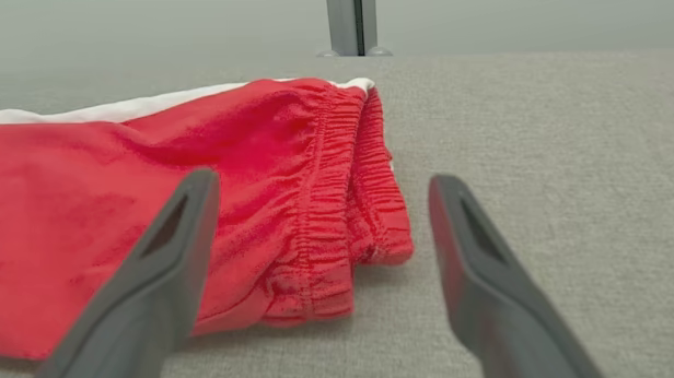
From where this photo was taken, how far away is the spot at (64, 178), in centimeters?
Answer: Roughly 24.2 centimeters.
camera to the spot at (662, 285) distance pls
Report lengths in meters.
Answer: Roughly 0.206 meters.
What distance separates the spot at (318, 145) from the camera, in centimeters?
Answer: I'd say 22.0 centimeters.
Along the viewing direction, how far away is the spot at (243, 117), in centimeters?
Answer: 24.3 centimeters or so.
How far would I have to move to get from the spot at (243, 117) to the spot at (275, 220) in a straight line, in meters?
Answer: Just about 0.075 meters.
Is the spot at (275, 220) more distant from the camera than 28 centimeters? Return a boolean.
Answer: false
